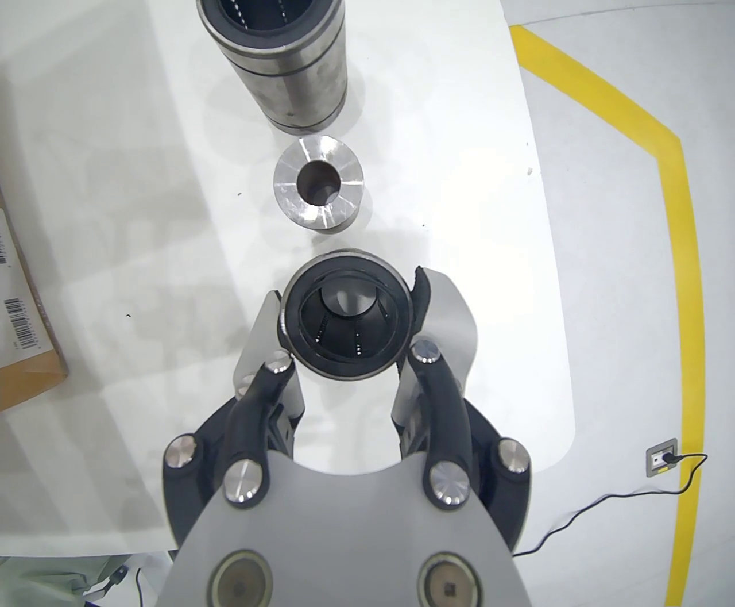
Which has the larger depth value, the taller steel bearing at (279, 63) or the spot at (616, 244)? The spot at (616, 244).
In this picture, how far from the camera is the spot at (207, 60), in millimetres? 148 mm.
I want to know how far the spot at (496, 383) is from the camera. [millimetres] 182 mm.
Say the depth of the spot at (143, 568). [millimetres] 509 mm.
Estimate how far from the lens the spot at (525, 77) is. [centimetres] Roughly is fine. 67 cm.
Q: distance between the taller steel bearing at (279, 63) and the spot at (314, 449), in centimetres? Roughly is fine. 21 cm.
